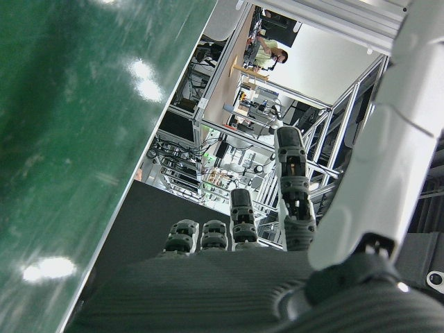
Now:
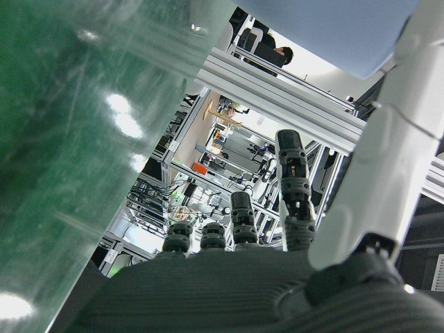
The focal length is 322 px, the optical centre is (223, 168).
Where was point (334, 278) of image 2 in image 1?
on the gripper
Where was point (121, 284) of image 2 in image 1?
on the gripper
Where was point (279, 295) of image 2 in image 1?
moved
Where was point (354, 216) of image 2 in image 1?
on the gripper
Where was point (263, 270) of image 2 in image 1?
on the gripper
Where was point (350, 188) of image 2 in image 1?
on the gripper
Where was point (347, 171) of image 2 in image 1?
on the gripper
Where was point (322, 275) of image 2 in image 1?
on the gripper
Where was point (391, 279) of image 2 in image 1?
on the gripper
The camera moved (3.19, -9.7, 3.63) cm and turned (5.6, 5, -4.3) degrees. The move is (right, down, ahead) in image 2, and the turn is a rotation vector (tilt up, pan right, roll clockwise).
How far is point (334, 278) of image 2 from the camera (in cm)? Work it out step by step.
In image 1: it moves with the camera, so can't triangulate
Estimated depth: about 7.1 cm
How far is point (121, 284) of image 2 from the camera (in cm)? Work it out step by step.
In image 1: it moves with the camera, so can't triangulate
Estimated depth: about 8.8 cm
